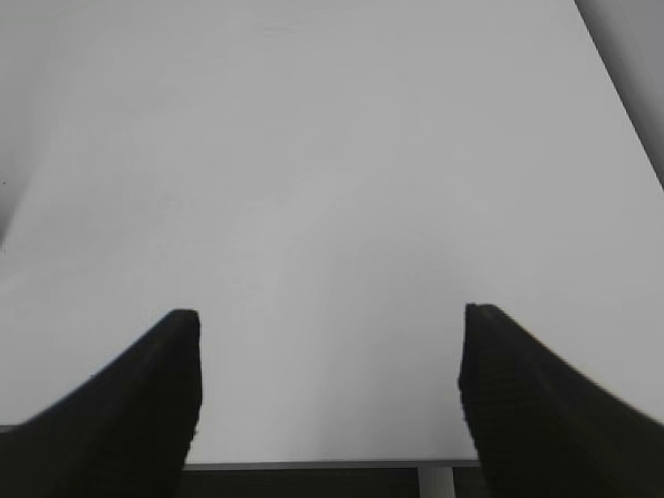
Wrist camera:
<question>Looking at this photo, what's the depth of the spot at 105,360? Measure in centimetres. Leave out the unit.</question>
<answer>36.8</answer>
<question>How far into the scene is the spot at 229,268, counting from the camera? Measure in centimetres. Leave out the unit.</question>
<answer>40.5</answer>
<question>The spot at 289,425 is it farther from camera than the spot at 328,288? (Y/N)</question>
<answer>N</answer>
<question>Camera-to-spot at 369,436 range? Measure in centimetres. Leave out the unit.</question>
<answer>33.6</answer>
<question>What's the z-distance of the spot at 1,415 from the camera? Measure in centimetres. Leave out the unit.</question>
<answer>34.9</answer>
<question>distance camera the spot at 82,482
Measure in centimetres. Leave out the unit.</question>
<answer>6.8</answer>
